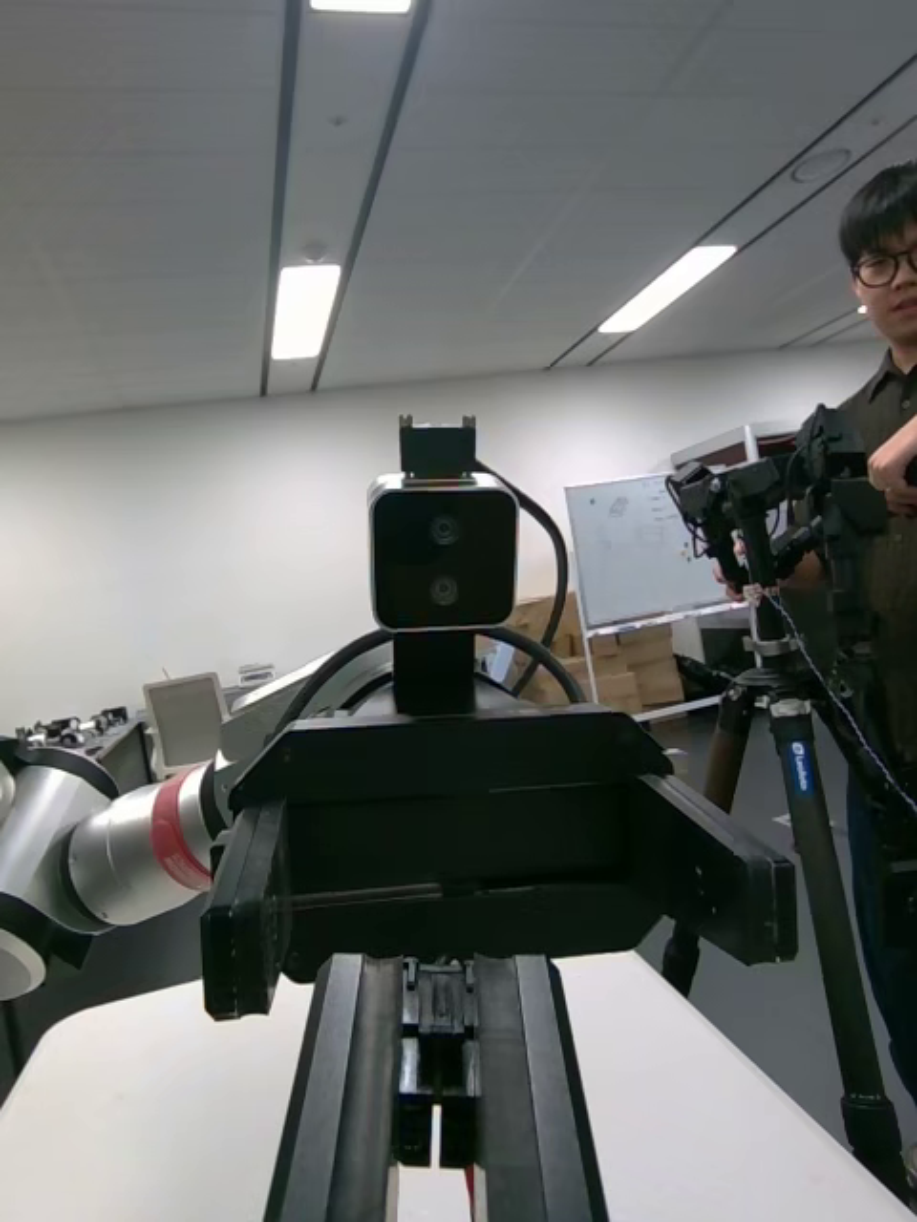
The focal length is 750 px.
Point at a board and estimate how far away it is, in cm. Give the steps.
Pixel: (629, 548)
Edges: (633, 478), (656, 616)
Size in pixels = sqrt((656 - 633)**2 + (616 - 478)**2) = 140 px
Real size ~ 90.2 cm
Depth = focal length * real size / size in pixels = 750 * 90.2 / 140 = 483.2 cm
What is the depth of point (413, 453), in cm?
21.4
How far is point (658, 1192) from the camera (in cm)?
55.4
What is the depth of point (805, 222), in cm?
389.0
